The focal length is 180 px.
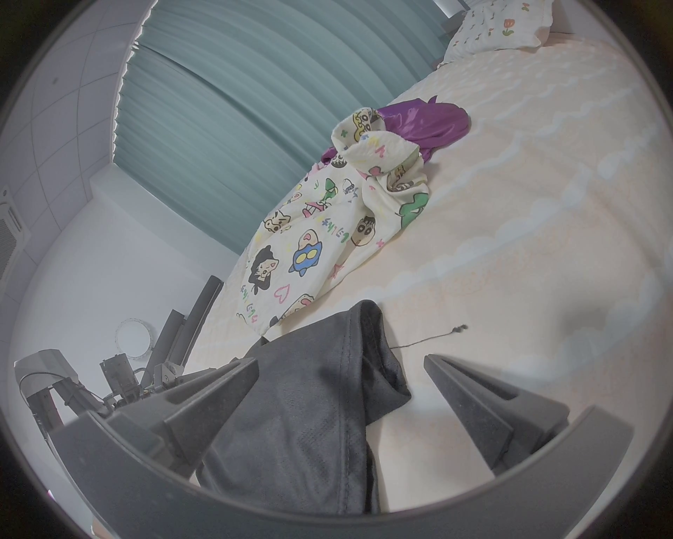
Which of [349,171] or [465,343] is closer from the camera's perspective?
[465,343]

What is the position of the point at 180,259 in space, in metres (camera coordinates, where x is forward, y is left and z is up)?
(1.879, 1.989, 0.137)

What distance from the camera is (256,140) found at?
49.09 inches

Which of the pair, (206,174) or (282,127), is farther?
(206,174)

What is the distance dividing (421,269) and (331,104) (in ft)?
4.878

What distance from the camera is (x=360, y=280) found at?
0.163 meters

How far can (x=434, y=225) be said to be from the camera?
5.27 inches

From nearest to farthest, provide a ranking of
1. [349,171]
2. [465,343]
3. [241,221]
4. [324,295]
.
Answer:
[465,343]
[324,295]
[349,171]
[241,221]

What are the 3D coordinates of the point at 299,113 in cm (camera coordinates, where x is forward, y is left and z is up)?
(108.8, 27.4, 116.6)

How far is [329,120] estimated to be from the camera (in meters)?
1.114

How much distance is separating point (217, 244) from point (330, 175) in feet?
8.511

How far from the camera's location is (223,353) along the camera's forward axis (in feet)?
1.157

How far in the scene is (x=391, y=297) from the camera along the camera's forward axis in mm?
128

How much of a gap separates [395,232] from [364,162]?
0.227 feet

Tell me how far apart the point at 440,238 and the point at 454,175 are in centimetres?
7.7

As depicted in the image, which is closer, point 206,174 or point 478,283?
point 478,283

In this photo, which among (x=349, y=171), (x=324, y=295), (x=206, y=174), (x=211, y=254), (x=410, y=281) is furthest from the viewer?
(x=211, y=254)

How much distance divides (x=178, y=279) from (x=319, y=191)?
8.126 ft

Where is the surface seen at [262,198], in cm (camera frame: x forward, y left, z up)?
(169.0, 75.0, 72.5)

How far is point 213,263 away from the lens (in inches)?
85.71

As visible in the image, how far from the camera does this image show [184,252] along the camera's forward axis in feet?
6.294

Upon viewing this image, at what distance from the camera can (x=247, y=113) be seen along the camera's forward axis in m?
1.078

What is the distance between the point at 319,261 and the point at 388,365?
4.90 inches
